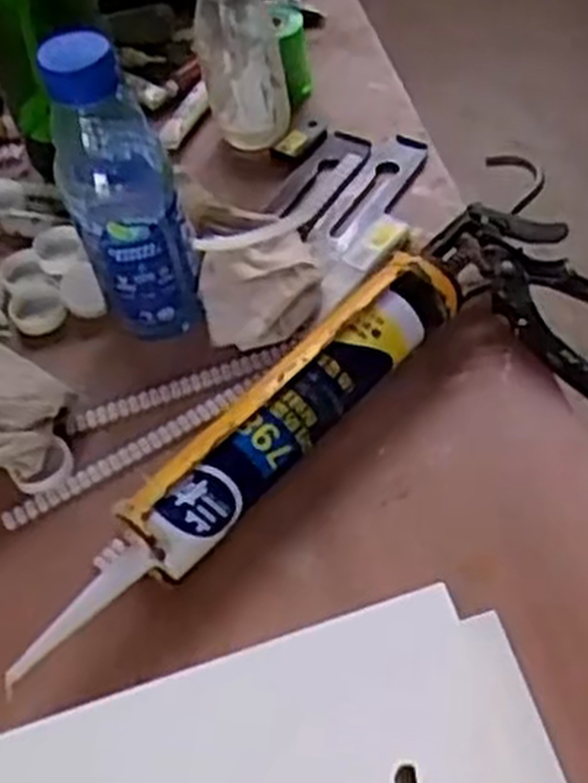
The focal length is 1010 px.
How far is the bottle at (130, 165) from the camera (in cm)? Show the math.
Opposite edges: (58, 34), (179, 334)
Actual span: about 18.6 cm
Span in the image = sqrt((179 - 58)^2 + (334 - 34)^2) = 323 px
Distance from the camera = focal length * actual span / span in the image = 1010 * 18.6 / 323 = 58.2 cm
